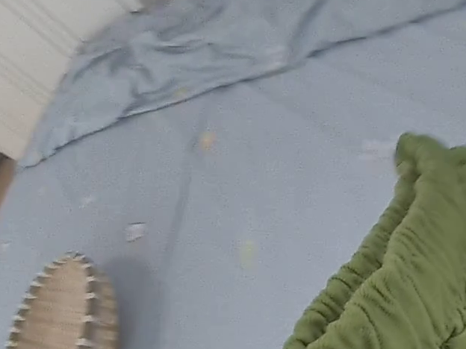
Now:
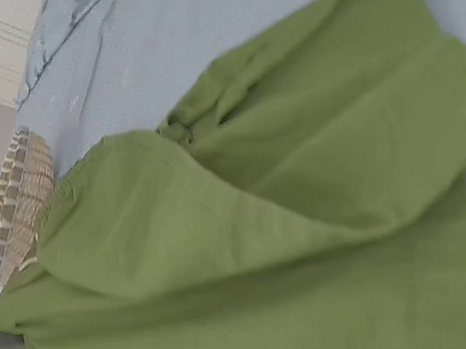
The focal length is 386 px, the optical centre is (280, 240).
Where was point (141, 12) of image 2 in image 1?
[258, 172]
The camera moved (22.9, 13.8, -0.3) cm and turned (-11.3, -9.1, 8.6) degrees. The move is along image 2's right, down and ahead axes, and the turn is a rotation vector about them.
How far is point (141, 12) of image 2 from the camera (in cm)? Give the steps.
Match in image 1: (258, 172)
Lens distortion: too large to triangulate
Estimated depth ≈ 48.9 cm
